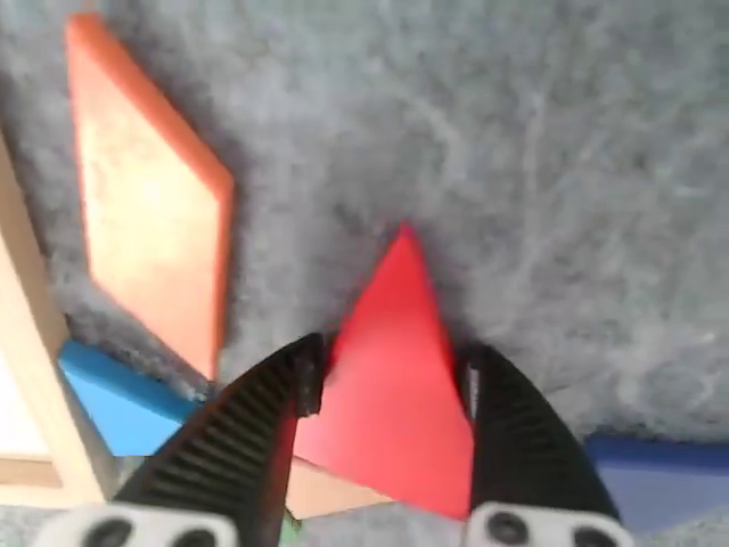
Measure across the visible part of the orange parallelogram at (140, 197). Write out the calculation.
Actual size ≈ 2.9 cm
Opposite edges: (82, 204), (233, 187)
Size in the image = √((233 - 82)² + (204 - 187)²) = 152 px
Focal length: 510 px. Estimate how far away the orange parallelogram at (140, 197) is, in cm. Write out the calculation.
Distance = focal length · actual size / size in the image = 510 · 2.9 / 152 = 9.7 cm
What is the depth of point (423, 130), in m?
0.095
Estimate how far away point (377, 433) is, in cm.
12.5
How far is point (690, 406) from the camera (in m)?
0.126
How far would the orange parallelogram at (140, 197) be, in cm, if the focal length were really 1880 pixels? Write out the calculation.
Distance = focal length · actual size / size in the image = 1880 · 2.9 / 152 = 35.9 cm
